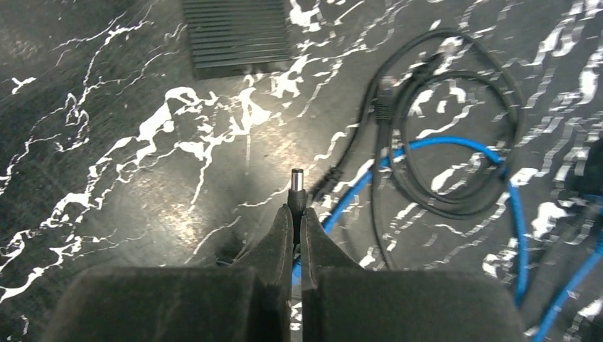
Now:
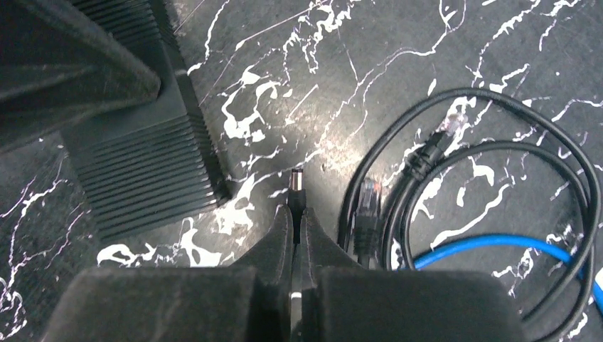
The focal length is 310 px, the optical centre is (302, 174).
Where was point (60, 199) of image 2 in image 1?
[144, 35]
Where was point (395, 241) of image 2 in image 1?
[395, 128]
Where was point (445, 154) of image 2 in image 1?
[437, 73]
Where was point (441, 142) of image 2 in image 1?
[437, 60]
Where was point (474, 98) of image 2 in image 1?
[461, 39]
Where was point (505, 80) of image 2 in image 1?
[480, 33]
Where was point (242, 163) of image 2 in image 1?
[300, 44]
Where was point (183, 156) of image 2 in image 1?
[273, 14]
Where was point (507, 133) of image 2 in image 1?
[474, 69]
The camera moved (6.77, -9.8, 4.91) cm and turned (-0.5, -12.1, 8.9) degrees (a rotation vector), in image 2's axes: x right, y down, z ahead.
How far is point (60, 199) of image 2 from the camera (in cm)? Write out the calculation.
In image 1: (144, 35)
Lens distortion: small
Without the rotation = (144, 35) rotated by (0.5, 12.1, -8.9) degrees = (201, 63)
Shift in x = 201 - 60 = 141 px
Pixels from centre = 201 - 302 = -101 px
Depth = (focal length · move right - pixels from centre · move ahead) / shift = (310 · 6.77 - (-101) · 4.91) / 141 = (2098.7 - (-495.91)) / 141 = 2594.61 / 141 = 18.4 cm
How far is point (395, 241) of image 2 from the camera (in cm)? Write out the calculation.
In image 1: (395, 128)
Lens distortion: small
Without the rotation = (395, 128) rotated by (0.5, 12.1, -8.9) degrees = (463, 100)
Shift in y = 100 - 241 = -141 px
Pixels from centre = 100 - 174 = -74 px
Depth = (focal length · move down - pixels from centre · move ahead) / shift = (310 · (-9.8) - (-74) · 4.91) / (-141) = (-3038 - (-363.34)) / (-141) = -2674.66 / (-141) = 19.0 cm
